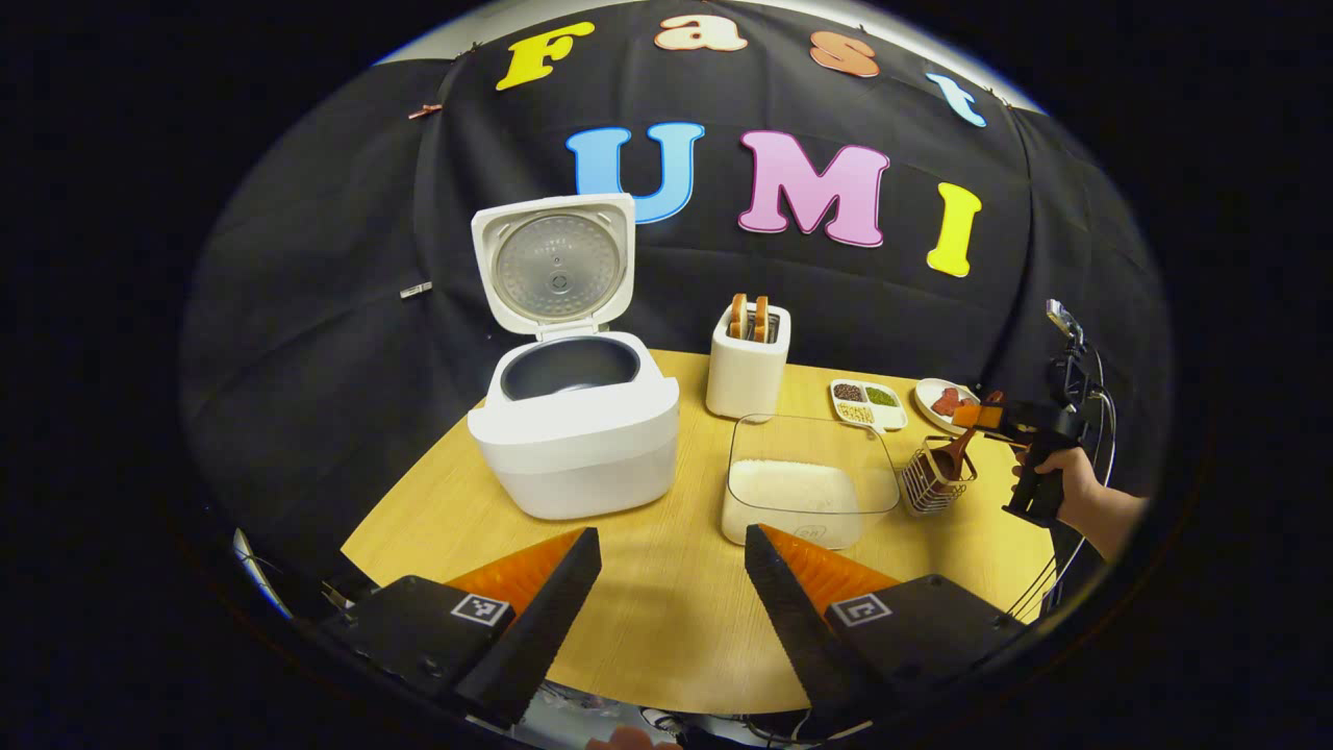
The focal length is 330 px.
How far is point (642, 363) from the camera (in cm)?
46.1
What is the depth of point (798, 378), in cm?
70.1
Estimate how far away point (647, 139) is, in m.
0.553
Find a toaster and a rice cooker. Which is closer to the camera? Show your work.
Toaster: at (748, 359), depth ≈ 48.9 cm
Rice cooker: at (575, 417), depth ≈ 30.0 cm
Compare the depths: 30.0 < 48.9
Closer: rice cooker
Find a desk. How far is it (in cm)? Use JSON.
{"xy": [667, 615], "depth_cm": 27.4}
